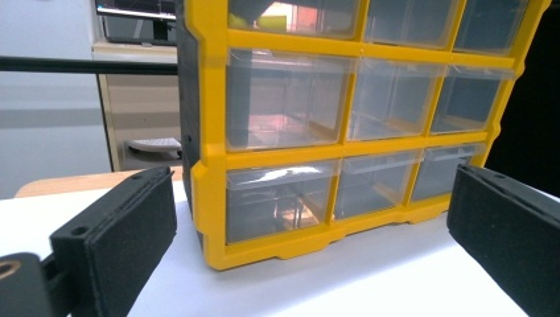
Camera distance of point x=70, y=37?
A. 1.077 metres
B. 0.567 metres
A. 1.077 metres
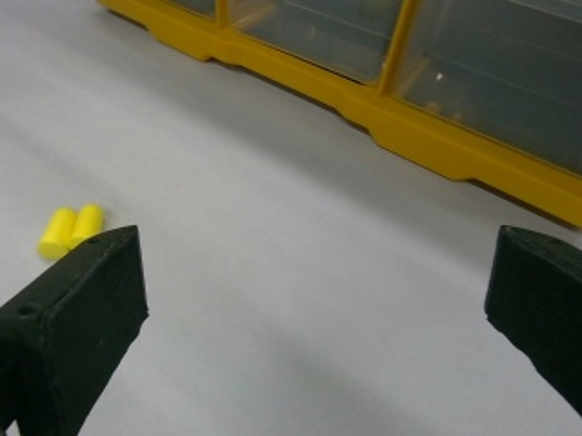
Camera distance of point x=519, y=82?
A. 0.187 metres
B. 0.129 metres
A. 0.187 metres
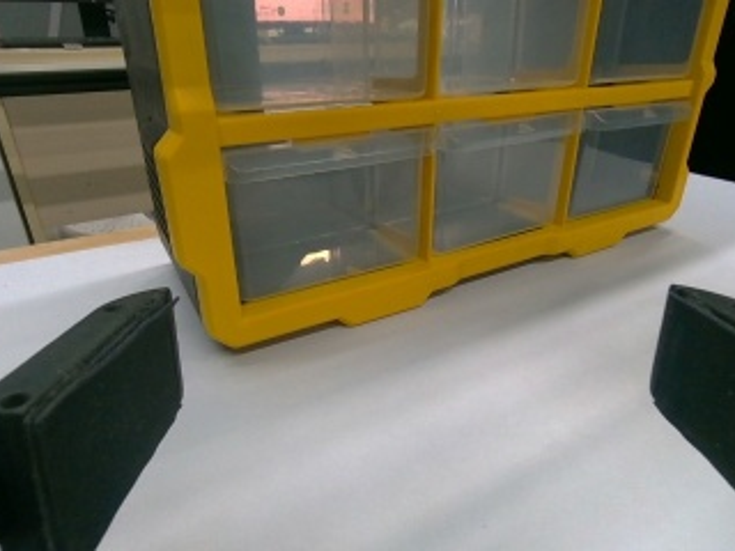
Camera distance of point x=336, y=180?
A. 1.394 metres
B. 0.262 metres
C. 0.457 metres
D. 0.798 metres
B. 0.262 metres
